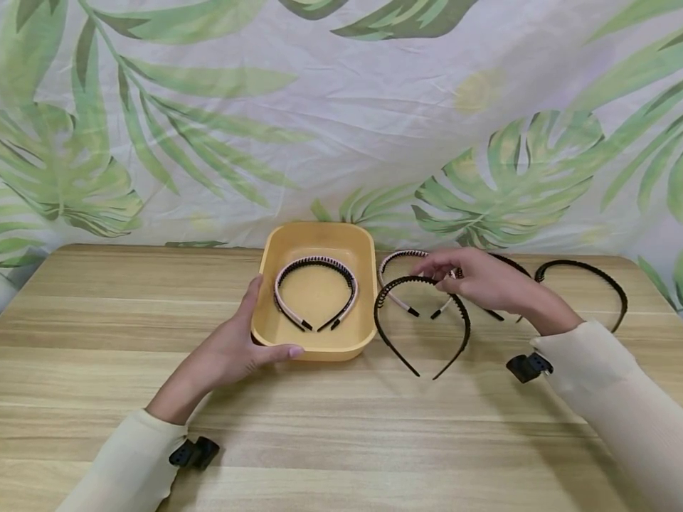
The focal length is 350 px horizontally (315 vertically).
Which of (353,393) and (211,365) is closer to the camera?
(211,365)

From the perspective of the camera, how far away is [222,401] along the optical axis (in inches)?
16.36

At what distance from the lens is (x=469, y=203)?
0.521m

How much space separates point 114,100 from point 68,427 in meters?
0.420

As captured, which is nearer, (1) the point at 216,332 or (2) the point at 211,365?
(2) the point at 211,365

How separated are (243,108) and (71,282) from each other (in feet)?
1.378

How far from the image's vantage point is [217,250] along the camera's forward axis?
594mm

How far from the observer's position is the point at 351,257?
57.5cm

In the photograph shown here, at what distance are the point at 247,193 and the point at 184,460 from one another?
359mm

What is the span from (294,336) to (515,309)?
0.273 meters

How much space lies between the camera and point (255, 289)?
43.9cm

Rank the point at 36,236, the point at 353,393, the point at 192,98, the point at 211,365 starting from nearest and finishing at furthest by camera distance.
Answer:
the point at 211,365 < the point at 192,98 < the point at 353,393 < the point at 36,236

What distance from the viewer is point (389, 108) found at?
1.261 ft

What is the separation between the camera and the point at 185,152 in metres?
0.435

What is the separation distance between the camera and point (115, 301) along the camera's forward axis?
51.2cm

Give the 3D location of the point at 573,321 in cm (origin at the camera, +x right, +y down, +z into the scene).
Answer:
(21.9, 6.9, 33.8)

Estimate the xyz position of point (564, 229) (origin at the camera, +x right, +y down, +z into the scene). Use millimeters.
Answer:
(356, -48, 569)

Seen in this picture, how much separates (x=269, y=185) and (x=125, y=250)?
1.010 feet

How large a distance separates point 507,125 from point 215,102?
351 mm

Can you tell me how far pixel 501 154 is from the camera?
46.8 cm

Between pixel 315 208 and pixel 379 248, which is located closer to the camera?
pixel 315 208

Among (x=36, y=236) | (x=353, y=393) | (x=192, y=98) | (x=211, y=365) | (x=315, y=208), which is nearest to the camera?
(x=211, y=365)

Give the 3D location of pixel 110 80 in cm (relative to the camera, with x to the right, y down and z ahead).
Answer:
(-24.7, -20.9, 35.9)
